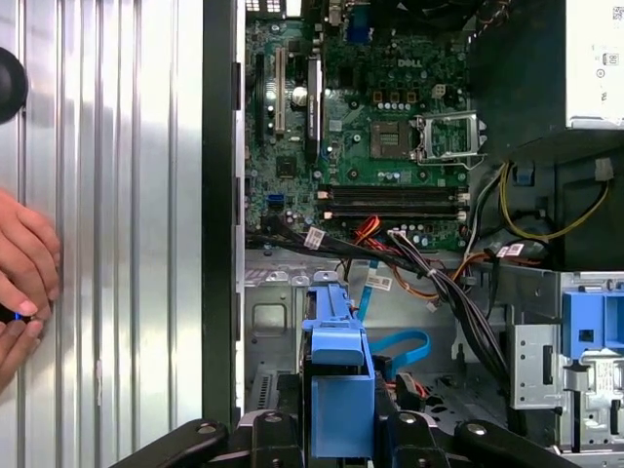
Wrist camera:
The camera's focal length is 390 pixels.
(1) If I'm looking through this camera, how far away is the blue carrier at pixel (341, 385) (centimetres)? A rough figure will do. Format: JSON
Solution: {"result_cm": 13}
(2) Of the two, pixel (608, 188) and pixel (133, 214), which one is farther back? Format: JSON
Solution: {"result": "pixel (133, 214)"}
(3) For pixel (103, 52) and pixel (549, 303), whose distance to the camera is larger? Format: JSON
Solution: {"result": "pixel (103, 52)"}
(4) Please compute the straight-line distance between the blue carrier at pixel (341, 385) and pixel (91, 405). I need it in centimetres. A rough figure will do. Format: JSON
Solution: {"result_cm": 40}
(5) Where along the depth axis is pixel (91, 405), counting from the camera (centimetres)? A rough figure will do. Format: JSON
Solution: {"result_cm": 41}
